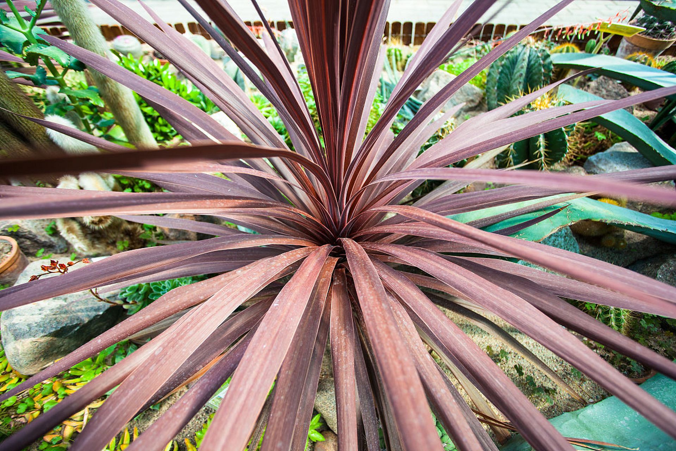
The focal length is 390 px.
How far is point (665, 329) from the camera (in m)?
1.043
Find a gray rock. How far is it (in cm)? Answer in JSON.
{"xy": [626, 253], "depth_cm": 122.4}
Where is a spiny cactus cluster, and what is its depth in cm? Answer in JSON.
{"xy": [538, 143], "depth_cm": 125.2}
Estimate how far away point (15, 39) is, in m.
1.043
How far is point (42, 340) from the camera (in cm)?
103.9
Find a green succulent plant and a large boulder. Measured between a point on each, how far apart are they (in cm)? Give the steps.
Green succulent plant: pixel (517, 74), depth ≈ 143.2 cm
Large boulder: pixel (456, 98), depth ≈ 181.6 cm
Gap in the image plane ≈ 11.3 cm
Depth gap = 181.6 - 143.2 = 38.4 cm
Straight-line distance = √(gap in the image plane² + depth gap²) = √(11.3² + 38.4²) = 40.0 cm
